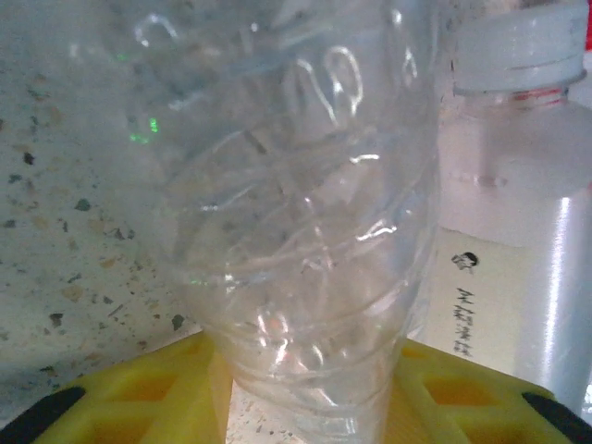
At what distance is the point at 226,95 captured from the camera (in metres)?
0.09

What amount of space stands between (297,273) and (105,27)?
2.83 inches

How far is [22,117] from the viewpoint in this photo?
6.6 cm

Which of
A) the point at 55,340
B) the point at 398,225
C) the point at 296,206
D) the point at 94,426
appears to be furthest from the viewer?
the point at 398,225

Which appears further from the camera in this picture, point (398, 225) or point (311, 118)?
point (398, 225)

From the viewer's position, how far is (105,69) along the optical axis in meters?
0.07

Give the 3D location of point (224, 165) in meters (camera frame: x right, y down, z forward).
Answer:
(-0.018, -0.014, 0.088)

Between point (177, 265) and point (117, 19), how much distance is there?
0.05 meters

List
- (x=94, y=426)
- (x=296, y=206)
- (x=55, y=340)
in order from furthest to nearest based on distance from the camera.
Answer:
1. (x=296, y=206)
2. (x=55, y=340)
3. (x=94, y=426)

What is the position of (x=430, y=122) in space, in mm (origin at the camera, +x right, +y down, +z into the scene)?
(48, -35, 128)

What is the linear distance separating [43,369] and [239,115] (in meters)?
0.07

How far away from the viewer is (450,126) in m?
0.13

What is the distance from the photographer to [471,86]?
12.7 cm

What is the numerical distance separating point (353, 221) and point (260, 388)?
2.18 inches

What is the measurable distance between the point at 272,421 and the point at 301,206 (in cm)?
8.0

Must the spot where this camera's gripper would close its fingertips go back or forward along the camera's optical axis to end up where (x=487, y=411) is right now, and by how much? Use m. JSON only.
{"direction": "back", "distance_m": 0.036}

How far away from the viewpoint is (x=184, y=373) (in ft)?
0.23

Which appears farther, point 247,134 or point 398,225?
point 398,225

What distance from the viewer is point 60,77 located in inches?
2.65

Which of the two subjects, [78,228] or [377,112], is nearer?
[78,228]

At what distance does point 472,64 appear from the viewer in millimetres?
125

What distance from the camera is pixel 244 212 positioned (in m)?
0.09

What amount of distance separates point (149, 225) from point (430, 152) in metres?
0.10

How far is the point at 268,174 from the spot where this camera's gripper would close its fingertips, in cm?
4.7

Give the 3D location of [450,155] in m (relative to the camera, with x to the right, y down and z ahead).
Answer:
(0.055, -0.023, 0.128)

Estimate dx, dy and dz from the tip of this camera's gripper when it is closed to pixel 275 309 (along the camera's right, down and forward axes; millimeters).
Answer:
(-7, -11, 1)

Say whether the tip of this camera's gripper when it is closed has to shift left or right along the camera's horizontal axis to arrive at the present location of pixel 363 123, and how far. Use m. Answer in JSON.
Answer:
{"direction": "right", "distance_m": 0.020}
